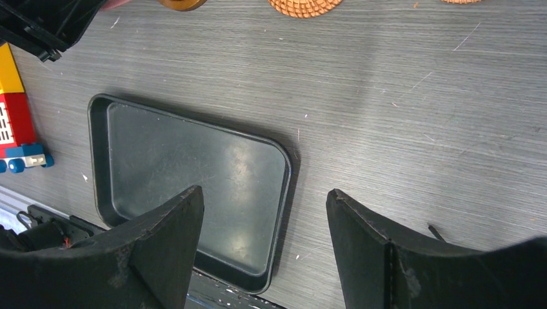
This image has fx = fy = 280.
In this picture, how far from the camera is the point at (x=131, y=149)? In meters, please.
0.453 meters
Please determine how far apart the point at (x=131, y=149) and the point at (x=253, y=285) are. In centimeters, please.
29.0 centimeters
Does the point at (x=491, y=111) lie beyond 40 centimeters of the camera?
no
